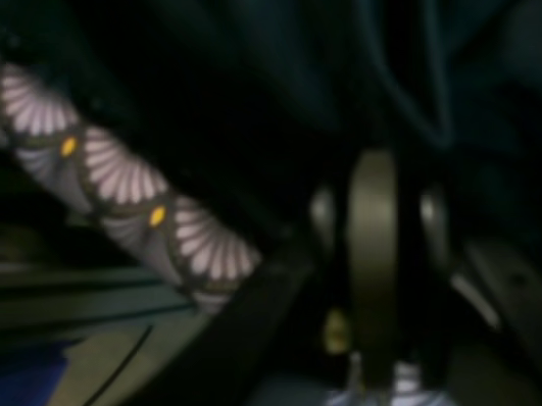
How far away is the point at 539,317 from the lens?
6.8 cm

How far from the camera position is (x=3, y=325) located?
0.357 meters

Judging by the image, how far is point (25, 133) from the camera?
0.200m

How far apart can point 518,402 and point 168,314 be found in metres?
0.444

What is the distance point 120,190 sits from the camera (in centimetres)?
18.4

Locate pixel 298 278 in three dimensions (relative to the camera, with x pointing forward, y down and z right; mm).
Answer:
(87, 12, 5)

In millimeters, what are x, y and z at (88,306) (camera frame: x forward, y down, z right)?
(405, 70, -117)

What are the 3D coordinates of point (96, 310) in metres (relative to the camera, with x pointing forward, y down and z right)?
(0.415, 0.074, -0.115)

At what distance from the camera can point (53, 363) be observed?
384 millimetres

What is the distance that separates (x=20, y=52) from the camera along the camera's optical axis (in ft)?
0.661

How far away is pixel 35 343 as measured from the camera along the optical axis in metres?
0.387

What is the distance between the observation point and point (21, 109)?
0.200 meters

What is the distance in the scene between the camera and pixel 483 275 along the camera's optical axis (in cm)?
7.9
